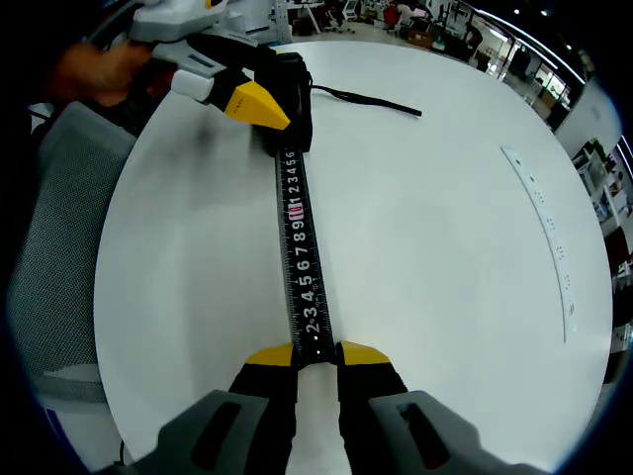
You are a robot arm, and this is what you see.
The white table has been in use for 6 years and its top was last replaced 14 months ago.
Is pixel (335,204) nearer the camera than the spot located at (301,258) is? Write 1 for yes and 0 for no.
0

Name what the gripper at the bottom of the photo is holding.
The end of a black measuring tape

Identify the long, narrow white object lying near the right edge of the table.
It is a white power strip with several outlets.

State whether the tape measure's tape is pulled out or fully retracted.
Pulled out

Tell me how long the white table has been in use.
The white table has been in use for 6 years.

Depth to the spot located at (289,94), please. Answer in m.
0.130m

